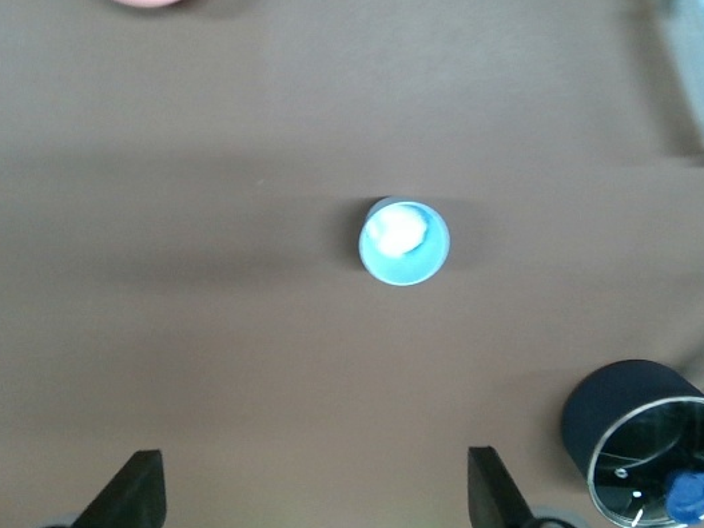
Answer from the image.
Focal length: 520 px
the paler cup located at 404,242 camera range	52.2 cm.
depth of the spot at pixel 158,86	48.6 cm.
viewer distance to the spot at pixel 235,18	46.9 cm.
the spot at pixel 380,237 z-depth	52.2 cm.
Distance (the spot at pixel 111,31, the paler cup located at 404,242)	33.7 cm.
